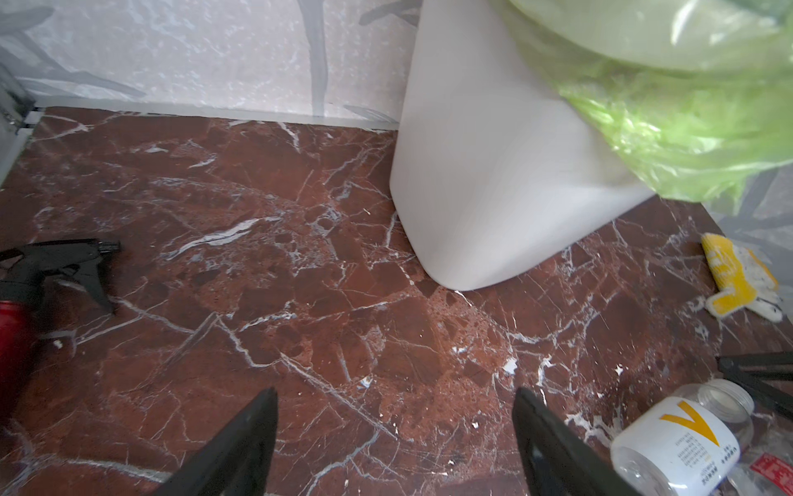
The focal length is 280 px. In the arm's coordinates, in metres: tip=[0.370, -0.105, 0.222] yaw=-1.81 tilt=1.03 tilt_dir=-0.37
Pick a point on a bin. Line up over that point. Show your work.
Bin: pixel (494, 172)
Spot straight below the gripper: (347, 423)
Error right in the picture: about 0.073 m
Error up in the picture: about 0.131 m
Picture right, in the arm's axes = (cos(yaw), sin(yaw)) = (cos(-1.81), sin(-1.81)) = (-0.237, -0.972)
Picture up, in the arm's axes = (-sin(yaw), cos(yaw)) = (0.972, -0.237)
Move = error right * picture right + error up * picture up = 0.073 * (-0.237, -0.972) + 0.131 * (0.972, -0.237) = (0.110, -0.102) m
Goal = tip + move = (0.370, -0.105) + (0.110, -0.102) = (0.480, -0.207) m
Length of the move = sqrt(0.110^2 + (-0.102)^2) = 0.150 m
Lined up already (within 0.02 m)? 0.150 >= 0.02, so no
